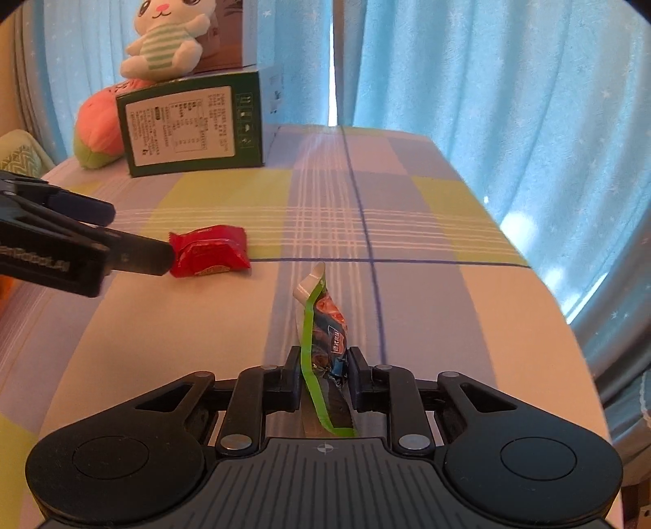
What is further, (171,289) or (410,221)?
(410,221)

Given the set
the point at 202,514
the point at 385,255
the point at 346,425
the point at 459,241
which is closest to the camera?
the point at 202,514

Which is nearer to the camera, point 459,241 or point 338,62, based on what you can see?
point 459,241

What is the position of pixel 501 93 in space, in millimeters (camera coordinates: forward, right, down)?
(450, 356, -380)

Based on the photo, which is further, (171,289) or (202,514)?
(171,289)

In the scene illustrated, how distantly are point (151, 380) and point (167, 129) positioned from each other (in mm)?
318

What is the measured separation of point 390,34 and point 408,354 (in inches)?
24.71

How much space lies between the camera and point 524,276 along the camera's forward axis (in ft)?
0.790

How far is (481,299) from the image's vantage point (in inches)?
8.64

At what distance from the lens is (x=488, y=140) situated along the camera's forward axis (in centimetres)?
52.9

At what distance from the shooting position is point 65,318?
0.183 metres

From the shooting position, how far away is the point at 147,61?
0.871 feet

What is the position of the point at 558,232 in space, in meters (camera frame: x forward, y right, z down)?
(0.582, 0.576, -0.122)

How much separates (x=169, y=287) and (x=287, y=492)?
0.209 m

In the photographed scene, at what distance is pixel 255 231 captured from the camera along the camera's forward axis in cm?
26.7

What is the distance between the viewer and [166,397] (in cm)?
7.5

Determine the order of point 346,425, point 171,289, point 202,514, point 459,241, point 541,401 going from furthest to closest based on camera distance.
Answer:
1. point 459,241
2. point 171,289
3. point 541,401
4. point 346,425
5. point 202,514

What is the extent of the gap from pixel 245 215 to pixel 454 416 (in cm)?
26.4

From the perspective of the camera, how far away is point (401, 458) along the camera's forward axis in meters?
0.052

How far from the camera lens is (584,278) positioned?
0.593 meters

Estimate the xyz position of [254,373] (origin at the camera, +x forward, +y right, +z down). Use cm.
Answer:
(9.1, -2.2, 2.9)
